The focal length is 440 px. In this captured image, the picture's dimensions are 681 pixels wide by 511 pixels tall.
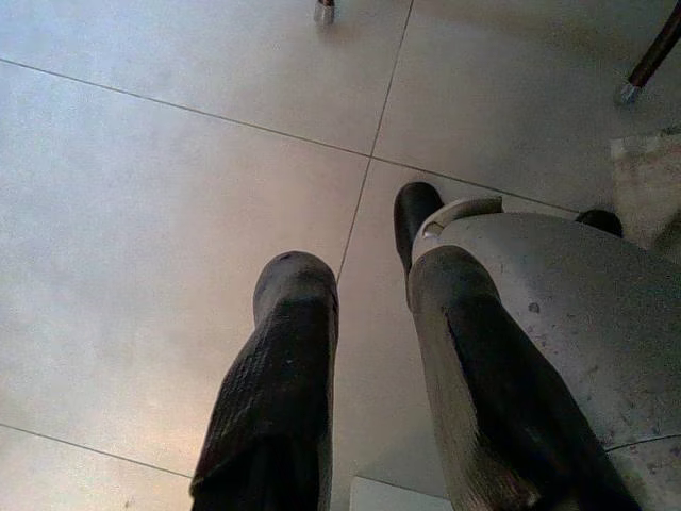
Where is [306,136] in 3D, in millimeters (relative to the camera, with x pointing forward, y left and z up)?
(597, 56, 162)

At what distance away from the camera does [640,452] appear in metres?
0.091

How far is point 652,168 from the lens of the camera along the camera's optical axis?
0.585m

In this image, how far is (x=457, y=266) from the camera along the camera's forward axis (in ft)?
0.293

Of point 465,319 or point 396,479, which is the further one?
point 396,479

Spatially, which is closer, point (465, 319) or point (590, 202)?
point (465, 319)

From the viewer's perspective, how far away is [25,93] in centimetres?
61.2

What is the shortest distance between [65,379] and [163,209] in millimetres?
329

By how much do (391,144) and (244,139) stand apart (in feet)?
0.670

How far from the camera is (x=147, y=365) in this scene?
670 millimetres

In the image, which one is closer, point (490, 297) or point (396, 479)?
point (490, 297)

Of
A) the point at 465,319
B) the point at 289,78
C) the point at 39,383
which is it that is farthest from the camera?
the point at 39,383

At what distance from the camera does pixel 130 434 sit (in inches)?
27.17

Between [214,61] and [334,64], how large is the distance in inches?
6.51

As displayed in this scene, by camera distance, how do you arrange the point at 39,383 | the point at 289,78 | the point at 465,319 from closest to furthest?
the point at 465,319
the point at 289,78
the point at 39,383

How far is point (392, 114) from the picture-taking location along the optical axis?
0.587 m

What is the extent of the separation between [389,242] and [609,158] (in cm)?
31.8

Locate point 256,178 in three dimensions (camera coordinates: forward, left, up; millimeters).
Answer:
(609, 128, 106)

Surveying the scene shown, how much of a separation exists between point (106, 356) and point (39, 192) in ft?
0.877

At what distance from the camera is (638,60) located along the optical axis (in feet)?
1.846

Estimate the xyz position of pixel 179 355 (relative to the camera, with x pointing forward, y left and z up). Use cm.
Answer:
(66.3, 26.0, -15.6)

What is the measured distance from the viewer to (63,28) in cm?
59.4

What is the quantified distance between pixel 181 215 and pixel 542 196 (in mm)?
511
